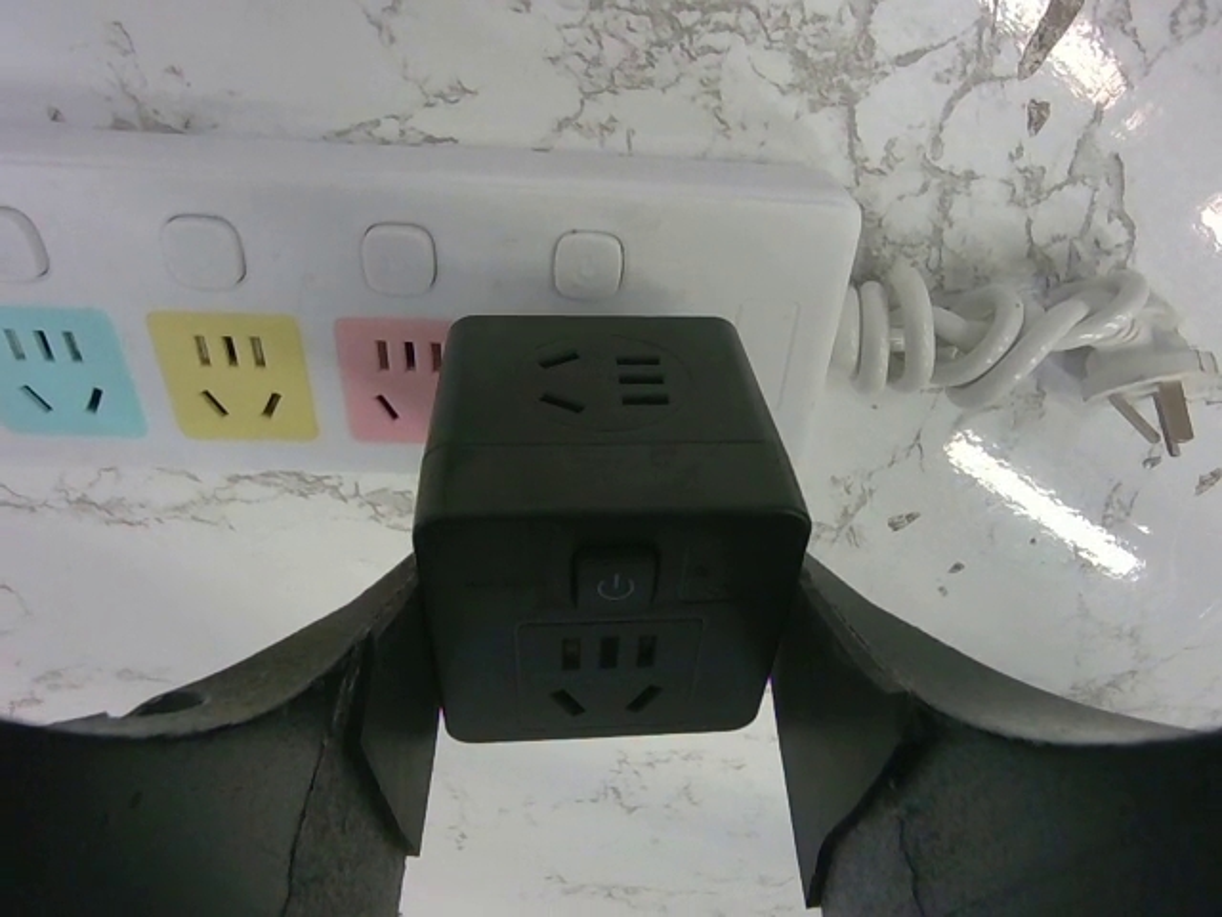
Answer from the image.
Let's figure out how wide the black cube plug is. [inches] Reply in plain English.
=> Maybe 2.2 in.
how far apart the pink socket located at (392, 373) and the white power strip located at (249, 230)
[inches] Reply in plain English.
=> Looks like 1.7 in.
